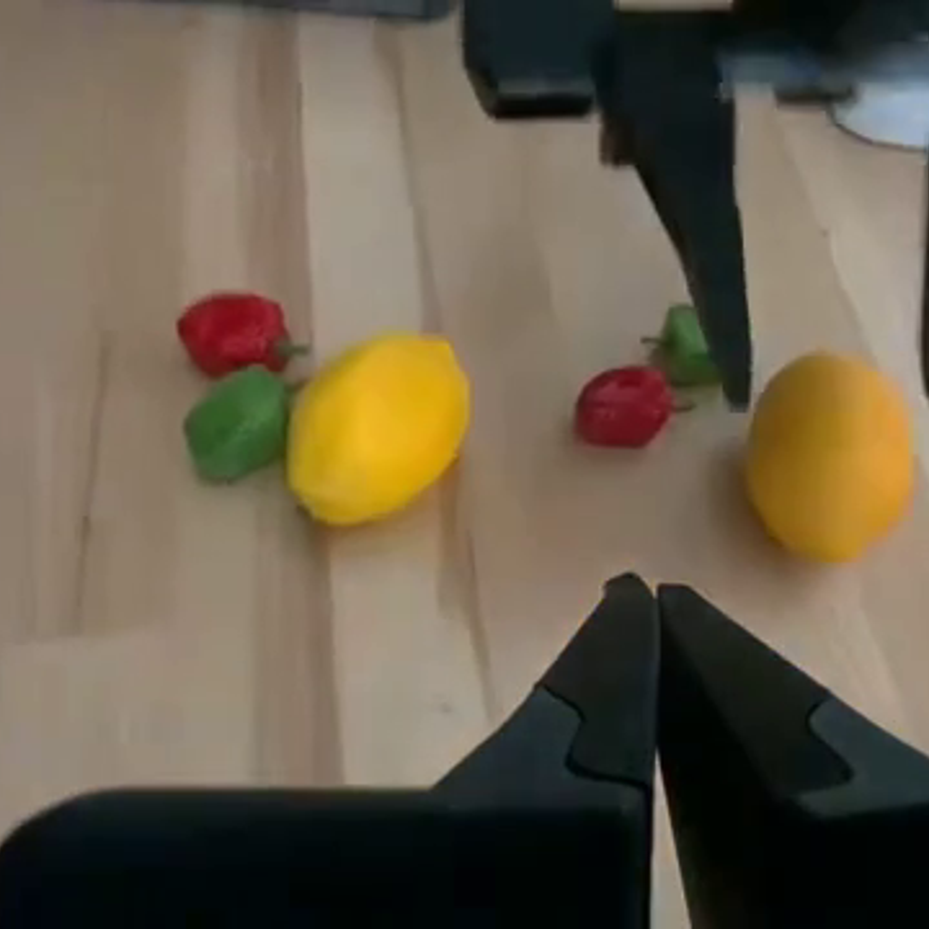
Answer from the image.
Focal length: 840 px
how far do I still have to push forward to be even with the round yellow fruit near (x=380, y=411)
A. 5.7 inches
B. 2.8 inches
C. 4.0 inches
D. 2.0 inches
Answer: A
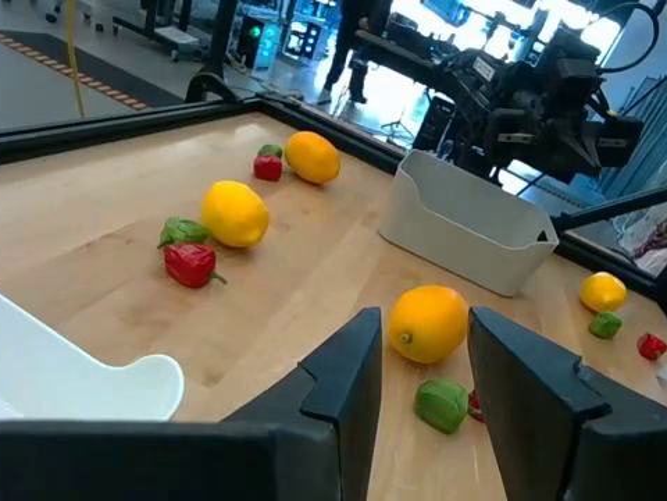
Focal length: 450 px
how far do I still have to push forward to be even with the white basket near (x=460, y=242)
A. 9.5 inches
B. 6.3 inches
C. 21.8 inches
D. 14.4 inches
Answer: D
